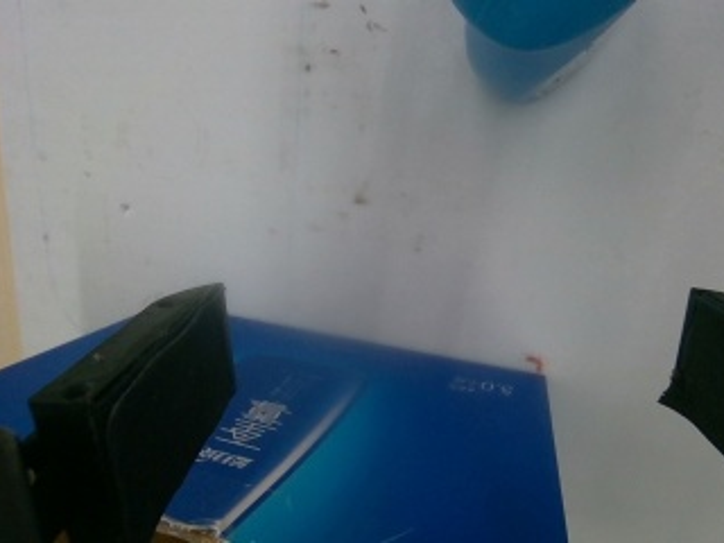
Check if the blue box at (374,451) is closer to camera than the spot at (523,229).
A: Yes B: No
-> A
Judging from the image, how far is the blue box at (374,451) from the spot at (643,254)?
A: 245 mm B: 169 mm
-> B
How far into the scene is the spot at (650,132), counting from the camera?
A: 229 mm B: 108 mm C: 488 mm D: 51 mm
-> A
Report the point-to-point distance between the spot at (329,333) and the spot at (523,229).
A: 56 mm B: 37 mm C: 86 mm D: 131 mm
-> D
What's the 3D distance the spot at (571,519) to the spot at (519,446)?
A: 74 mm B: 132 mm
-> B
